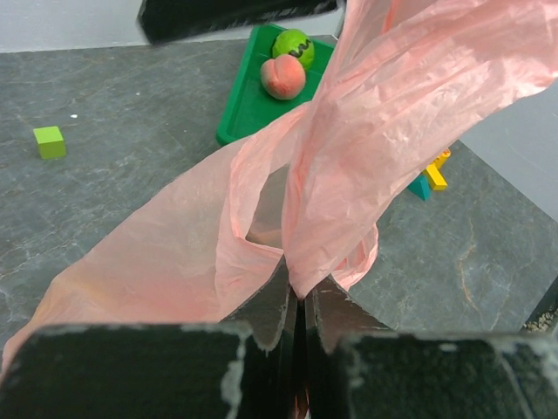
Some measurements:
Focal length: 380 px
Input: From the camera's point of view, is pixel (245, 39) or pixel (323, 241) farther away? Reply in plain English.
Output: That's pixel (245, 39).
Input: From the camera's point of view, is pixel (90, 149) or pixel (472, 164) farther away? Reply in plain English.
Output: That's pixel (472, 164).
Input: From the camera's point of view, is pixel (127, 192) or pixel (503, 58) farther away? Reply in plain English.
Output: That's pixel (127, 192).
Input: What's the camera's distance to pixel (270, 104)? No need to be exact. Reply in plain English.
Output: Maybe 0.63 m.
